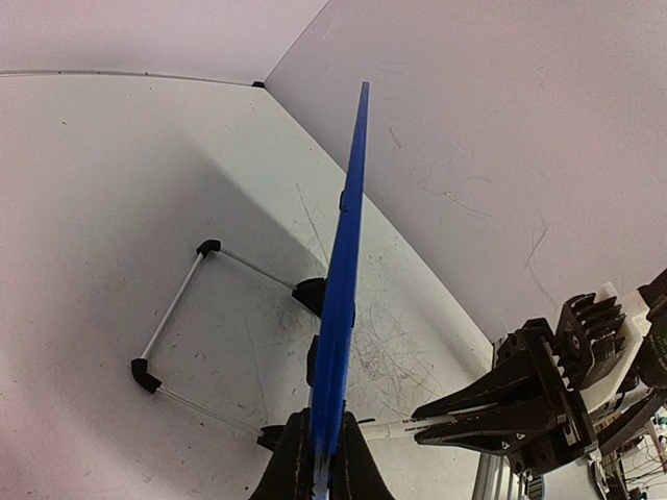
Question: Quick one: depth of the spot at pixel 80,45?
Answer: It's roughly 13.7 in from the lens.

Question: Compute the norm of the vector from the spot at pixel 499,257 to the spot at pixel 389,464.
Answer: Roughly 17.8 in in a straight line.

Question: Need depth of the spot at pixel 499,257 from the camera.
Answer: 23.9 in from the camera.

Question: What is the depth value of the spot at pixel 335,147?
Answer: Around 27.1 in.

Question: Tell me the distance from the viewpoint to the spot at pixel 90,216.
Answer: About 10.0 in from the camera.

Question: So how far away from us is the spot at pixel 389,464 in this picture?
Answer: I'd estimate 11.3 in.

